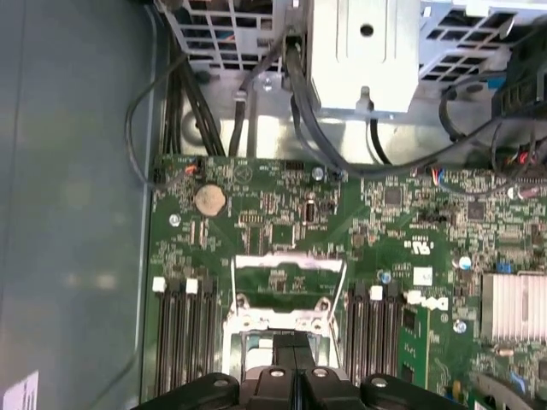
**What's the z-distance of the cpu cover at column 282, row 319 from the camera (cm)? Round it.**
22

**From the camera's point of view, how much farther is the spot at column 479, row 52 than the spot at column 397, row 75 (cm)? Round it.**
5

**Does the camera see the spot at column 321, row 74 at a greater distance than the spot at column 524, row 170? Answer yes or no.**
no

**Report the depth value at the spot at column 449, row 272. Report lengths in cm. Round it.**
23

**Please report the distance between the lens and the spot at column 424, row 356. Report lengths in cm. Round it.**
20

